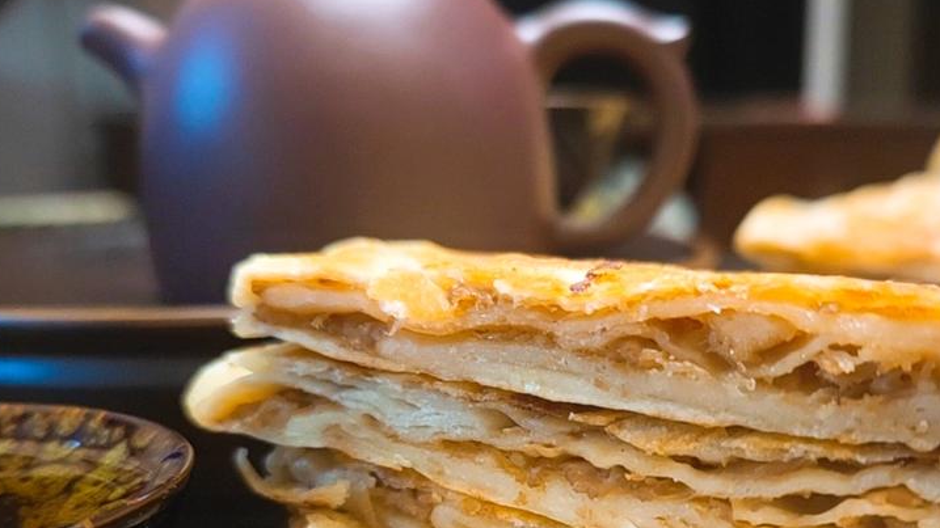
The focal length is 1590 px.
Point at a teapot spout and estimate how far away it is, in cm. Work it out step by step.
Location: (122, 41)
Endpoints: (88, 13), (152, 64)
Size in pixels = √((152 - 88)² + (64 - 13)²) = 82 px
Physical size ≈ 2.1 cm
Distance from the camera = focal length × physical size / size in pixels = 1590 × 2.1 / 82 = 40.7 cm
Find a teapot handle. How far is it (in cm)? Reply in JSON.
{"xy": [657, 75], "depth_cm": 41.6}
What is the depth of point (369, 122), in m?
0.378
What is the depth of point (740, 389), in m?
0.273
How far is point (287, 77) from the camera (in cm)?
37.6
